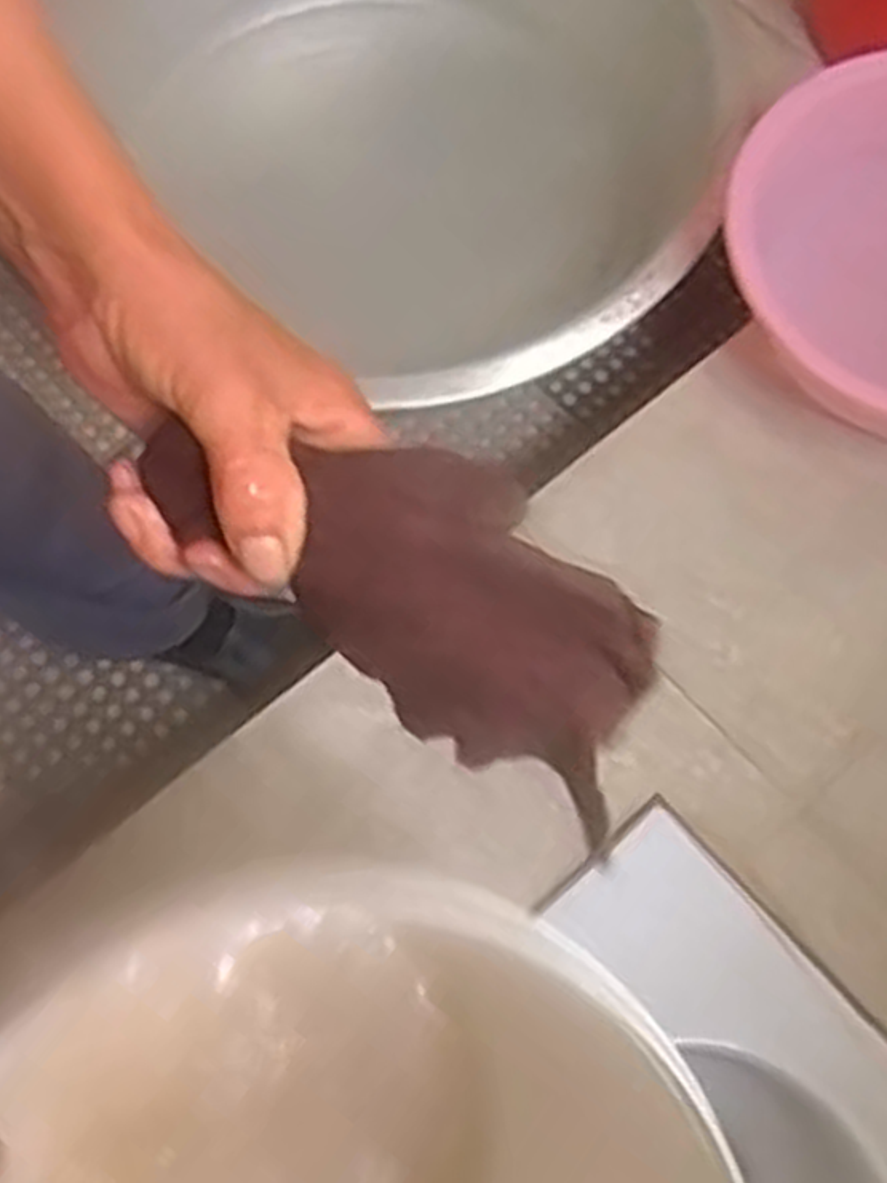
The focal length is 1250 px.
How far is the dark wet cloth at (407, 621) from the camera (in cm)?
33.8
